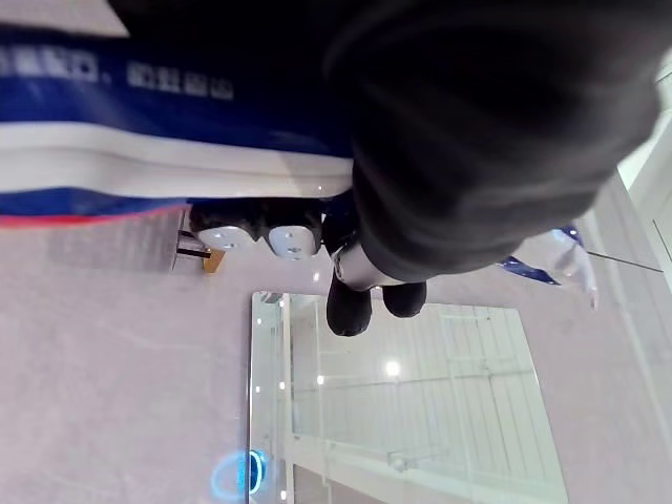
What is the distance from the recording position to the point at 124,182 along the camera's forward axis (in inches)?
2.52

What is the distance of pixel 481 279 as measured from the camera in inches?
24.05

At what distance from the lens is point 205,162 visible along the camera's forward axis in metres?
0.070

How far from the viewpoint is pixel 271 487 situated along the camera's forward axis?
1.128 feet

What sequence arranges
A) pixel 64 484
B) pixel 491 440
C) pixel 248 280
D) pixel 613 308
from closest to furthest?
pixel 64 484 → pixel 248 280 → pixel 491 440 → pixel 613 308

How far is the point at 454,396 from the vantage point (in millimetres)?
499

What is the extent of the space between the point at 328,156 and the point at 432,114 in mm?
26

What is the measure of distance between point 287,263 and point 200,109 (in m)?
0.379

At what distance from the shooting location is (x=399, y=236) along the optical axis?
7.8cm

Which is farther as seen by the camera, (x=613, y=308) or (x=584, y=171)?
(x=613, y=308)

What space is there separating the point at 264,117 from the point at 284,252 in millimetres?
50

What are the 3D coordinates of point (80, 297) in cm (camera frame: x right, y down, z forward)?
(-25.4, 3.3, 30.9)

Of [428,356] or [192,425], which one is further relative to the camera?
[428,356]

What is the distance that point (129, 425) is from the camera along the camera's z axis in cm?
29.9

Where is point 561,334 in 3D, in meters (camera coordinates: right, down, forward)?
(0.452, 0.147, 0.664)

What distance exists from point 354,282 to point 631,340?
999 mm

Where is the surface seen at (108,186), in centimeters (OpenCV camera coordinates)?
(-4.6, -1.5, 6.3)

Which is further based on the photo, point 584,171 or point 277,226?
point 277,226

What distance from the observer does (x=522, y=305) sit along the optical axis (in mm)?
641

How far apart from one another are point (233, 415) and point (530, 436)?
50.4cm

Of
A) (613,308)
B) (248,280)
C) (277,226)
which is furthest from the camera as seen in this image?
(613,308)

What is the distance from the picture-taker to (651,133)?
0.202 feet

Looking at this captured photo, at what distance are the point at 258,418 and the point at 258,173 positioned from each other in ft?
1.148
